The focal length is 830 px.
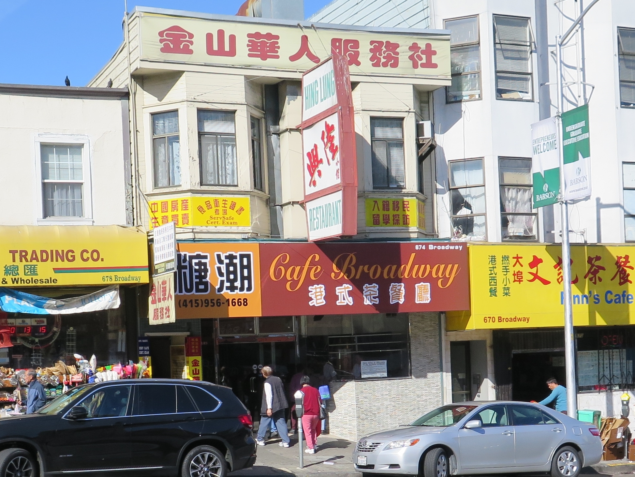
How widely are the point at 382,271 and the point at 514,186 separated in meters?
4.26

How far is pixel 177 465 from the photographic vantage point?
1203 centimetres

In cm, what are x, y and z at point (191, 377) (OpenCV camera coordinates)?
(-263, 290, 1731)

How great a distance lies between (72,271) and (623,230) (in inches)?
517

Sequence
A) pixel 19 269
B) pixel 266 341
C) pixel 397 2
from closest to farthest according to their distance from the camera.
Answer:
1. pixel 19 269
2. pixel 266 341
3. pixel 397 2

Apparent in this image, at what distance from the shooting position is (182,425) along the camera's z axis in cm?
1212

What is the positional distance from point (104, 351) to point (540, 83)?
12148mm

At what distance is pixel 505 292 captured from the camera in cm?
1880

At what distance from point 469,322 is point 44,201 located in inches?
375

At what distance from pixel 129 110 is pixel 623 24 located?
1251 centimetres

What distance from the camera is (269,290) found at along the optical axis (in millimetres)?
17078

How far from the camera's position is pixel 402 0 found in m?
21.5

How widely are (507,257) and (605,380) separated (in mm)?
4796

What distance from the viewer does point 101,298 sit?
1630 centimetres

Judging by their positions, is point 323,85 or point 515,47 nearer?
point 323,85

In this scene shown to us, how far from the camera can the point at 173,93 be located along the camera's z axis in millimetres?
17484

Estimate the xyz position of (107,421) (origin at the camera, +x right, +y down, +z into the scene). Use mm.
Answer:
(-2974, 2593, 11703)

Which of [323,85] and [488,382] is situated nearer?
[323,85]

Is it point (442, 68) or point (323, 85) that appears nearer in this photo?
point (323, 85)

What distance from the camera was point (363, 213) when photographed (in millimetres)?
18688

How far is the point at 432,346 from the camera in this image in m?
19.5

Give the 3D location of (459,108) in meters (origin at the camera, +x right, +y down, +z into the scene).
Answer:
(3.43, -3.14, 20.00)

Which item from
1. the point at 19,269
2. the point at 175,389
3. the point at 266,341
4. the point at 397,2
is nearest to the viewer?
the point at 175,389
